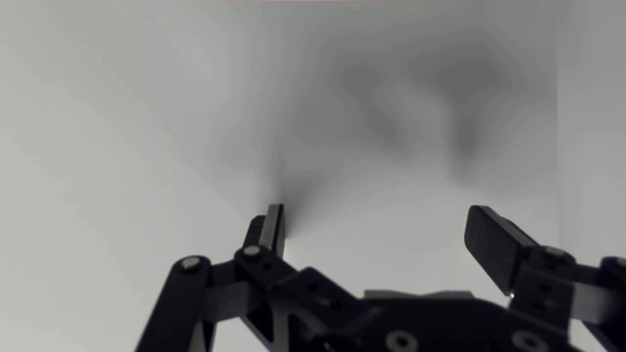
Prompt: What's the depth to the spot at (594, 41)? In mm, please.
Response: 284 mm

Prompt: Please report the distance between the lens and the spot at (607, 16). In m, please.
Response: 0.285 m

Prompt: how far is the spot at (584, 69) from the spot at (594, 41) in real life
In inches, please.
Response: 1.1 in

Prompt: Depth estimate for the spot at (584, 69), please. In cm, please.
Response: 28.1 cm

